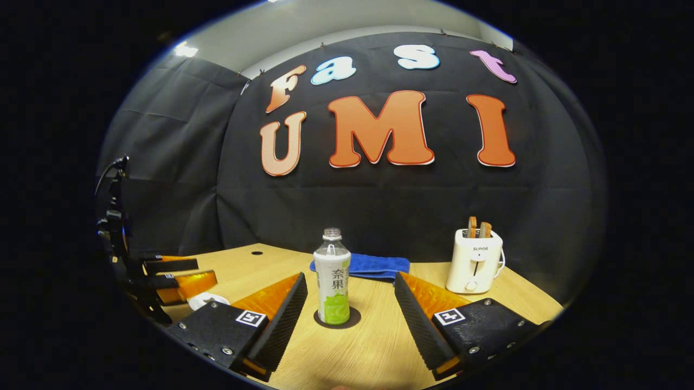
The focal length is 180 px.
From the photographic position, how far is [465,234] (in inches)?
15.52

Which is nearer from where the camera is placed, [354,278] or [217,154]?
[354,278]

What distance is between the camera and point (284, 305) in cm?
8.5

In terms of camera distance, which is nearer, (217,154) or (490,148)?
(490,148)

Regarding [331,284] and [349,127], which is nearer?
[331,284]

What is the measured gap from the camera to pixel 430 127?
1.477 ft

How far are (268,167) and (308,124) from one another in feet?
0.908

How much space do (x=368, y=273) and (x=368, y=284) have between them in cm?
4.6

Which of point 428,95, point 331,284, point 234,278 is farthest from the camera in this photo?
point 428,95

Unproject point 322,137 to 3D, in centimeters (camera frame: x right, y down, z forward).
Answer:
(-9.6, -25.7, 59.6)

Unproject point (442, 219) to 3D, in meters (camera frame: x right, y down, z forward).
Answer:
(0.286, 0.067, 0.471)

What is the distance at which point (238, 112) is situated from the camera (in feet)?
2.847

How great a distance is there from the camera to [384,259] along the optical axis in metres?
0.519

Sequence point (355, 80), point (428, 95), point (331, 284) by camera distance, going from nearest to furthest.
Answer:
point (331, 284)
point (428, 95)
point (355, 80)

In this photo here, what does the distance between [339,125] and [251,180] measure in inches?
20.09

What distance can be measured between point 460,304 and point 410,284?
0.048 meters

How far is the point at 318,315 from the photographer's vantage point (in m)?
0.250

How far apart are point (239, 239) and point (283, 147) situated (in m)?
0.601

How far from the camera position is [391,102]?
49.0cm

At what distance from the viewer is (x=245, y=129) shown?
80.1 centimetres

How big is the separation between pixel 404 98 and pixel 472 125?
248mm

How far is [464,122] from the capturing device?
40.4 centimetres

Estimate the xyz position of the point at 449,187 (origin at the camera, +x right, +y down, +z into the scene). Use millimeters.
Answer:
(297, -40, 452)
